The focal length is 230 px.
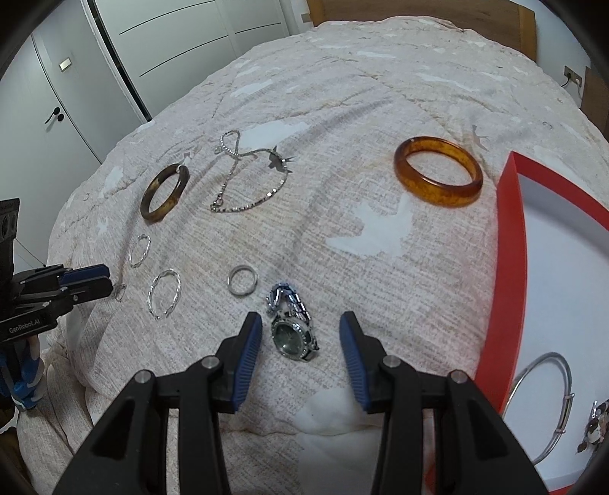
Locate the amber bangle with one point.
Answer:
(437, 177)

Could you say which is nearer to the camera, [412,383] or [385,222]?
[412,383]

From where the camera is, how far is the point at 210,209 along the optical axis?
18.3cm

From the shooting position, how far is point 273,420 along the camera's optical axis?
0.315 feet

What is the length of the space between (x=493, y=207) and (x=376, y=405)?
0.154 metres

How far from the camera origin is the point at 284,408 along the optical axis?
9.8cm

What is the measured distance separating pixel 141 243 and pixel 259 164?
14.8 cm

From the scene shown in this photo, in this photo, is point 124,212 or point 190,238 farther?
point 124,212

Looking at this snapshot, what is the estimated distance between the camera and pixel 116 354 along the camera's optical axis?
0.460 feet

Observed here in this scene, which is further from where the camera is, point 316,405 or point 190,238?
point 190,238

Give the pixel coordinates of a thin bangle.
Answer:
(548, 403)

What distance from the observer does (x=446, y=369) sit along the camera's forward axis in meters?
0.089

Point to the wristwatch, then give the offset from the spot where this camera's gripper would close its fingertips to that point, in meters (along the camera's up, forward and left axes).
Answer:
[293, 329], offset (0.000, -0.015, 0.005)

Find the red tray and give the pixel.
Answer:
(510, 243)

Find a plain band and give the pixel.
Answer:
[242, 280]

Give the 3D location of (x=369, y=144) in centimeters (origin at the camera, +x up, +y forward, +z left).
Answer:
(9.8, 18.1, -5.8)

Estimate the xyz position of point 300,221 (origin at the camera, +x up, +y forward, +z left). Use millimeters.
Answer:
(24, 154, 1)

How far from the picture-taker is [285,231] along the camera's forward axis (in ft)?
0.502

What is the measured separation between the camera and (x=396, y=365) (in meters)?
0.071

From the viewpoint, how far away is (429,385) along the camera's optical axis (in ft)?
0.205

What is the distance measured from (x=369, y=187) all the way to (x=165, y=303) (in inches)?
6.79

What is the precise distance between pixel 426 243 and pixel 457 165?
91 mm
